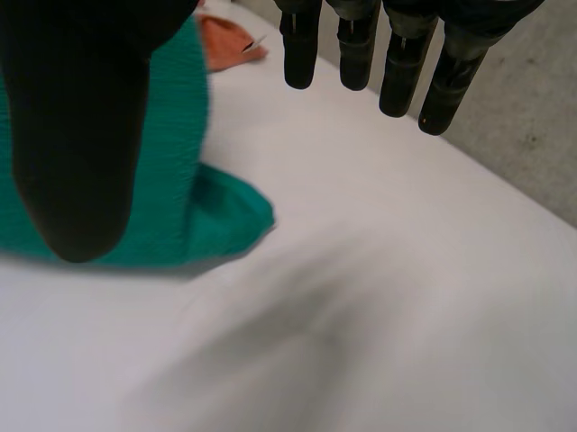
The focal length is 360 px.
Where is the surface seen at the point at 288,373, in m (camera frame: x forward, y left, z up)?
(0.233, -0.002, -0.106)

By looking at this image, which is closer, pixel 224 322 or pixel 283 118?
pixel 224 322

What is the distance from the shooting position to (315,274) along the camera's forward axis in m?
0.305

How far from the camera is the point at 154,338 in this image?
0.223 m

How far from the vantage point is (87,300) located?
0.746ft

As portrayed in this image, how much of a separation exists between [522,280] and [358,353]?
0.251 meters

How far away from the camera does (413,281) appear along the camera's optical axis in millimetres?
335

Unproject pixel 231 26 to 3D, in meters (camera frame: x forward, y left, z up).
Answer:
(0.601, 0.092, 0.318)

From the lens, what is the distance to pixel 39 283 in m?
0.226

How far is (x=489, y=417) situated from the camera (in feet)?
0.834

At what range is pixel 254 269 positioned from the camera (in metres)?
0.288

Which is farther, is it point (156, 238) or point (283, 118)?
point (283, 118)

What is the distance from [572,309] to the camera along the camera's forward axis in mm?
383

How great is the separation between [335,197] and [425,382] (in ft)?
0.665

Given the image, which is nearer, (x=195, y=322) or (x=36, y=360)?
(x=36, y=360)

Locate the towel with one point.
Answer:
[194, 162]

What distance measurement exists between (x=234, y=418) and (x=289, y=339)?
65mm

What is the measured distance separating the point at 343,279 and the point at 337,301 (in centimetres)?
2.5
